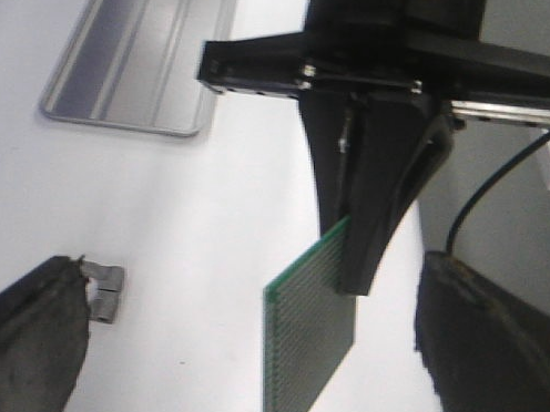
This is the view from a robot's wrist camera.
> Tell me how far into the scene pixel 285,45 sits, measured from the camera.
8 inches, roughly.
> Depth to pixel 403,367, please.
Roughly 15 inches.
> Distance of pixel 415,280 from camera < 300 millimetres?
No
